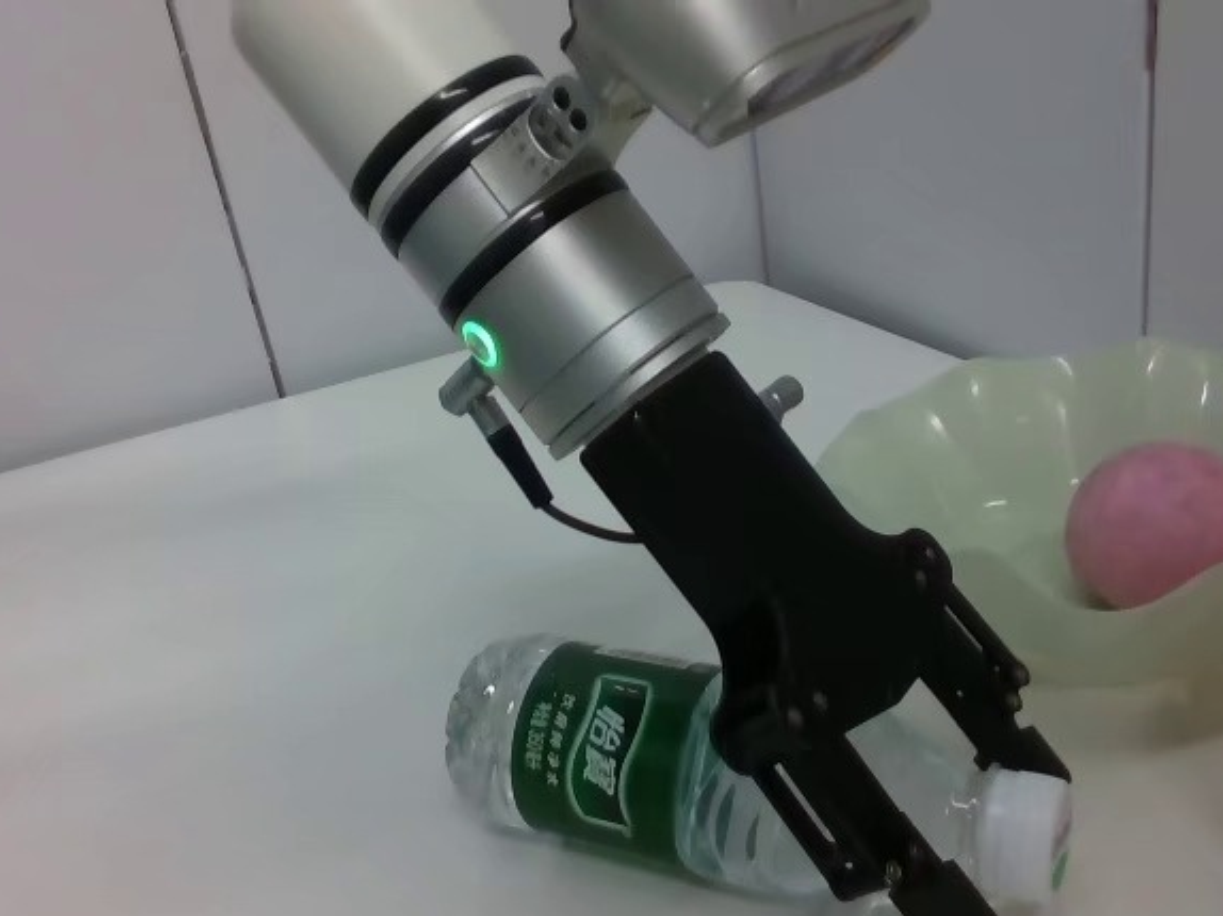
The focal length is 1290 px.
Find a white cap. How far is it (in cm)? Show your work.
Location: (1025, 808)
Endpoints: (1014, 902), (1032, 773)
Span in pixels = √((1032 - 1014)² + (902 - 773)²) = 130 px
Physical span ≈ 3.2 cm
Distance from the camera = focal length × physical span / span in pixels = 1290 × 3.2 / 130 = 31.8 cm
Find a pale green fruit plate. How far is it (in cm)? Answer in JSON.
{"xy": [979, 459], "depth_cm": 55.0}
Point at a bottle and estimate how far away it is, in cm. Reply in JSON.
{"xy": [576, 740], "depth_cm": 37.9}
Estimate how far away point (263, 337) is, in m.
0.85
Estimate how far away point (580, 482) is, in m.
0.66
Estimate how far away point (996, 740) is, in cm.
33.0
